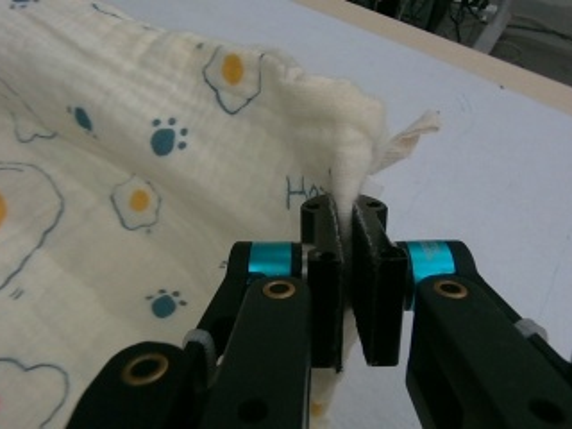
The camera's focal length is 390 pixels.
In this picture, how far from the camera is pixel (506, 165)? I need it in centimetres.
I'd say 21.5 centimetres.

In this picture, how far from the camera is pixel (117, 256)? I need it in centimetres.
I'd say 17.4 centimetres.

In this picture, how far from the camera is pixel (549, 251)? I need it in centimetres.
I'd say 18.0 centimetres.

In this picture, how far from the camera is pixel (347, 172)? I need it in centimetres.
I'd say 11.2 centimetres.

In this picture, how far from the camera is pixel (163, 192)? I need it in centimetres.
I'd say 17.3 centimetres.

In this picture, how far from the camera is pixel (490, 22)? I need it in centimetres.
I'd say 152.4 centimetres.

